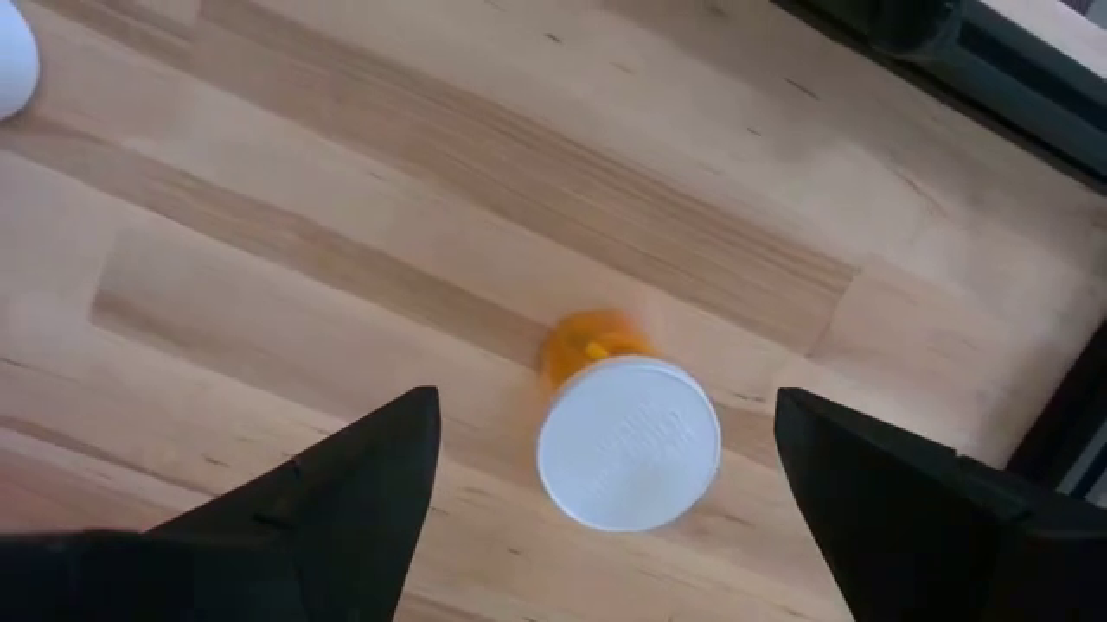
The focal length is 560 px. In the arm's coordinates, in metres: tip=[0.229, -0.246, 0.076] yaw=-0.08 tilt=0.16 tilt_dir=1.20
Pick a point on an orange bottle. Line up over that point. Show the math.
Orange bottle: at (625, 437)
Spot straight below the gripper: (606, 370)
Offset right in the image ≈ 0.005 m
Offset up in the image ≈ -0.018 m
Image right, in the arm's axes = (cos(yaw), sin(yaw)) = (cos(-0.08), sin(-0.08)) = (0.997, -0.080)
Image up, in the arm's axes = (-sin(yaw), cos(yaw)) = (0.080, 0.997)
Move = offset right · image right + offset up · image up = 0.005 · (0.997, -0.080) + (-0.018) · (0.080, 0.997) = (0.004, -0.018) m
New position = tip + move = (0.229, -0.246) + (0.004, -0.018) = (0.233, -0.264) m
Length of the move = √(0.004² + (-0.018)²) = 0.018 m
Lined up already (within 0.02 m)? 0.018 < 0.02, so yes
